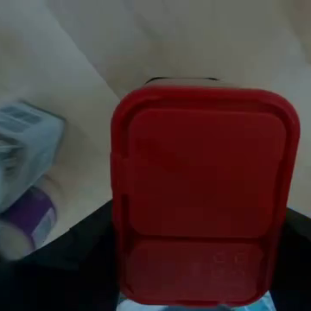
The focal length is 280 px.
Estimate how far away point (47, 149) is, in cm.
18.1
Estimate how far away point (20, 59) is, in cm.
20.1
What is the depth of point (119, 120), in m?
0.068
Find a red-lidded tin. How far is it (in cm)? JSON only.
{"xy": [205, 190], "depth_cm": 7.4}
